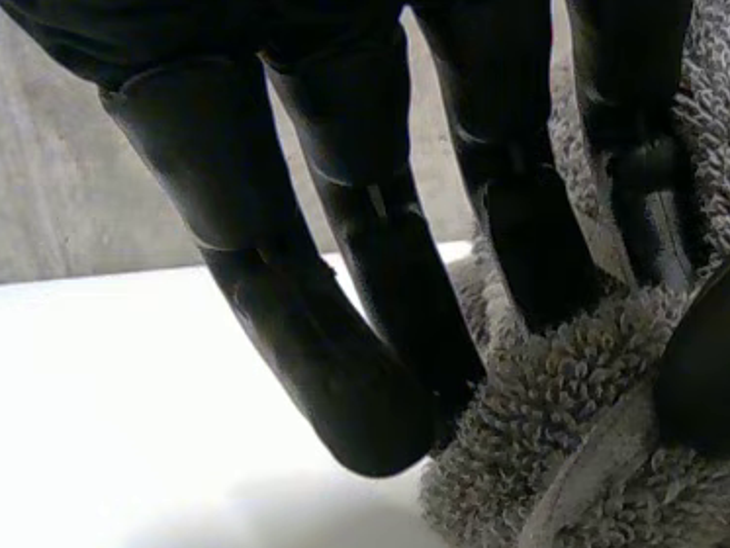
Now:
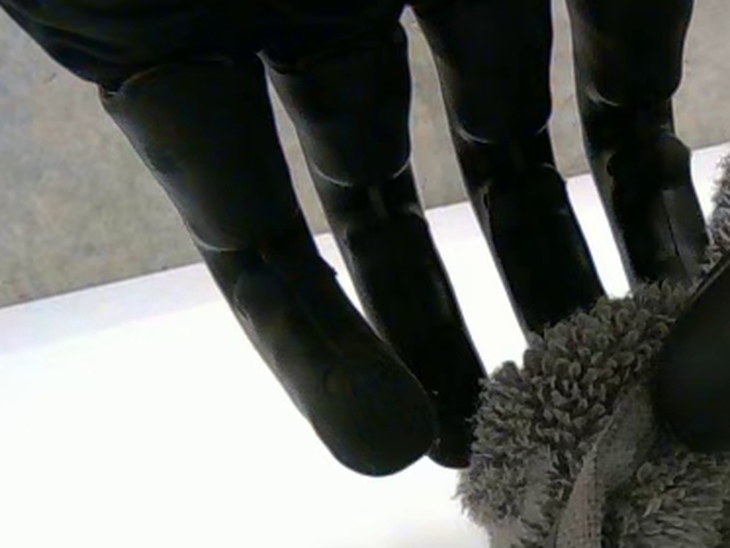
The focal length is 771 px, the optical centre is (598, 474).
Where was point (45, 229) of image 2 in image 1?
out of view
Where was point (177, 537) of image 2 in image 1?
out of view
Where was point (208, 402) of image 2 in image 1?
out of view
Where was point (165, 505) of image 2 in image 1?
out of view
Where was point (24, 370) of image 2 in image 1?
out of view
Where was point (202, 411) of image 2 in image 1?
out of view
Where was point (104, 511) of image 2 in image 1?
out of view
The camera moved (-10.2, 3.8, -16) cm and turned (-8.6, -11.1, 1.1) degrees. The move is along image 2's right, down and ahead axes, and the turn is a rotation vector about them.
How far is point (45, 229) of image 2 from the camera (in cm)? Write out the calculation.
Same point in image 1: out of view, so can't triangulate
Depth by eye ≈ 60.5 cm
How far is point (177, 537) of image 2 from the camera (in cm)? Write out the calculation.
Same point in image 1: out of view, so can't triangulate
Depth by eye ≈ 36.1 cm
